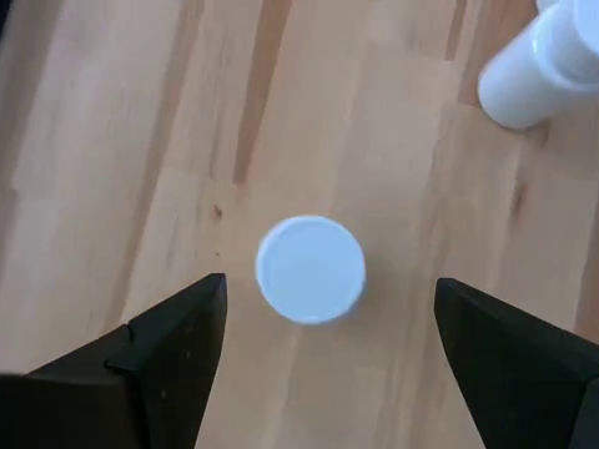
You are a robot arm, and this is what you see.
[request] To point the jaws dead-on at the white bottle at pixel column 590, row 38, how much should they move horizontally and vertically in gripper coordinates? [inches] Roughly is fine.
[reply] 4 inches right, 3 inches up
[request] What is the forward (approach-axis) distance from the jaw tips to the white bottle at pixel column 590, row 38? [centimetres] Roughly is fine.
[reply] 6 centimetres
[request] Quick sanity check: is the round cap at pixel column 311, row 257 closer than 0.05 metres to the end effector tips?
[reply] Yes
